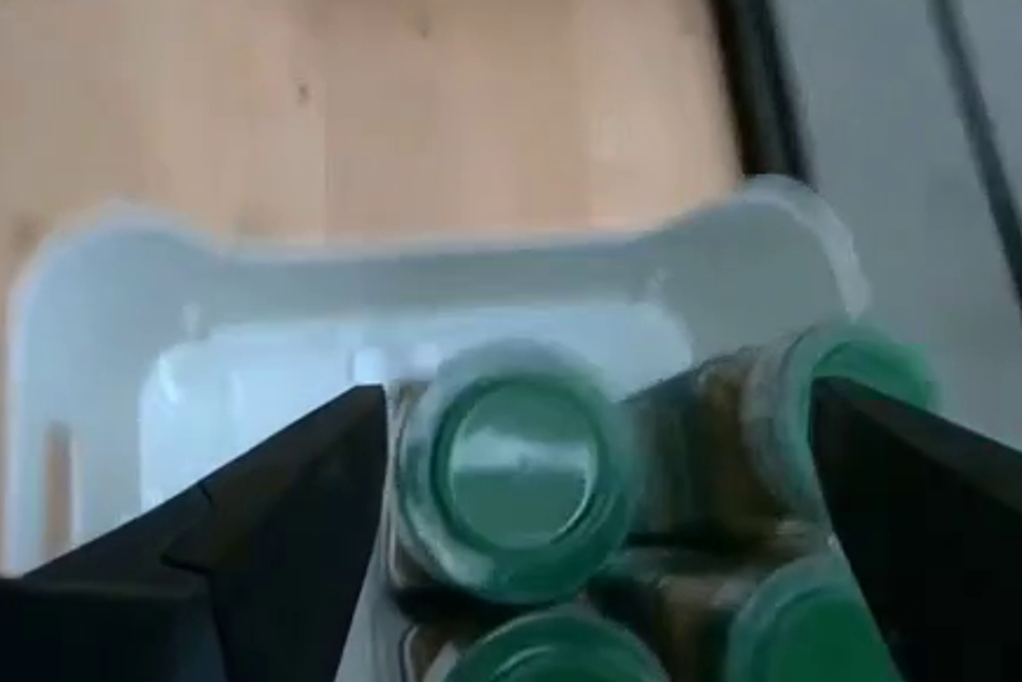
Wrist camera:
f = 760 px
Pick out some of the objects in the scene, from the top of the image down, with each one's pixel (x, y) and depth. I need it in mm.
white plastic bin: [146, 353], 224 mm
jar with green lid: [727, 457], 174 mm
jar with green lid: [515, 476], 135 mm

